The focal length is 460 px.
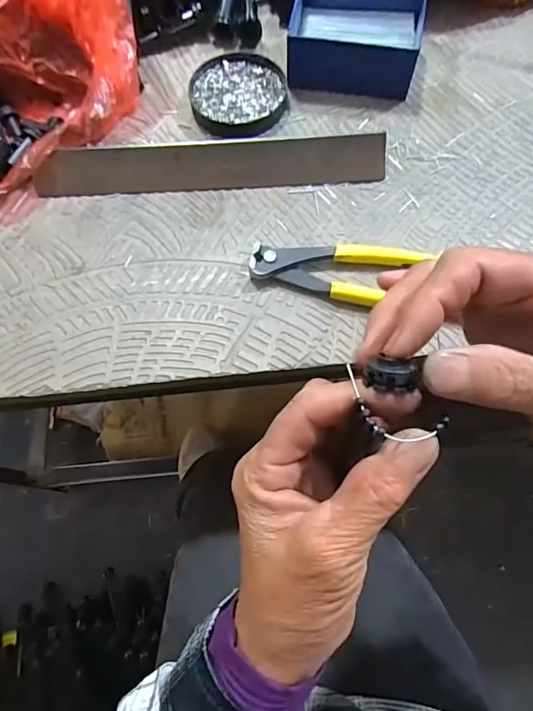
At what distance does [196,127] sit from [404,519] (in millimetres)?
926

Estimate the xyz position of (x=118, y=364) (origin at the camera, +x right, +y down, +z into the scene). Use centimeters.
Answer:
(-10.5, 0.6, 32.7)

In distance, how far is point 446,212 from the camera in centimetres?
36.9

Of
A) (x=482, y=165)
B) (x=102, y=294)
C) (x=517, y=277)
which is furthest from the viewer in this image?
(x=482, y=165)

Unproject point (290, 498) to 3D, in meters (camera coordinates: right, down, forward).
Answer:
(0.009, 0.056, 0.180)

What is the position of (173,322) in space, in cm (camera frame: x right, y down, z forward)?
(-6.8, -2.4, 33.8)

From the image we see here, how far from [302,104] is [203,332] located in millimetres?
239

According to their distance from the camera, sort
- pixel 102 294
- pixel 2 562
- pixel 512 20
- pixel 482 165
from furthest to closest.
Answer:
pixel 2 562 → pixel 512 20 → pixel 482 165 → pixel 102 294

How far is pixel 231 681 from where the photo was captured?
0.594 feet

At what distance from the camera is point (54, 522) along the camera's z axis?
1100mm

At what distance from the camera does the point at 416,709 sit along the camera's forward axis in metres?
0.393

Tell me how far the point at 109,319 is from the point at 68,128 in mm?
167

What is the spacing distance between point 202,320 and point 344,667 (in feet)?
1.090

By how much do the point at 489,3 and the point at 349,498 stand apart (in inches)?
20.12

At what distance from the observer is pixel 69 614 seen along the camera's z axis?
921 mm

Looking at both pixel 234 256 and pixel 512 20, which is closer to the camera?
pixel 234 256

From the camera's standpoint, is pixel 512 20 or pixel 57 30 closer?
pixel 57 30

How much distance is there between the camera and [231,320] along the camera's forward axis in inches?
13.24

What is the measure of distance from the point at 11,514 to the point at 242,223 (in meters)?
1.054

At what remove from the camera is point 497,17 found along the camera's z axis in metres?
0.455

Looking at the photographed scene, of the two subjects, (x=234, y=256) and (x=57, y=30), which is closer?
(x=234, y=256)

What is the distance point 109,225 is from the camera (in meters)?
0.372

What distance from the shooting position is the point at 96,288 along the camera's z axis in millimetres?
350
